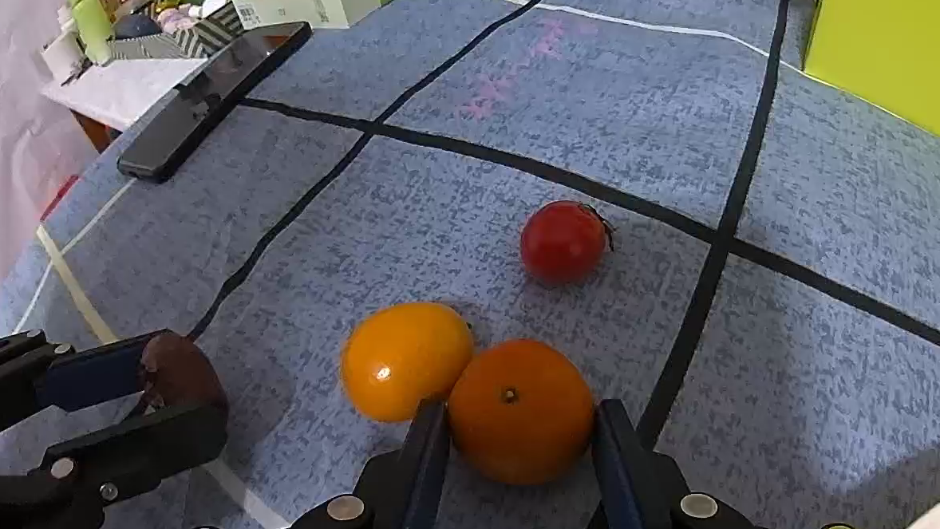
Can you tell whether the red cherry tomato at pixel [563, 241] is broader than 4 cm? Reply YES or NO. NO
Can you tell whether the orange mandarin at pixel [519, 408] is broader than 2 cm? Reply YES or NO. YES
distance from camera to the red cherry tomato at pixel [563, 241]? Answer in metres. approx. 0.148 m
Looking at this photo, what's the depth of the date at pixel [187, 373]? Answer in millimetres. approx. 114 mm
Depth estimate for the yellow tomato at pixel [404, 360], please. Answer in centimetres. approx. 12.3 cm
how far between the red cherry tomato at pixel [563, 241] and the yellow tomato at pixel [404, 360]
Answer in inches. approx. 2.4 in
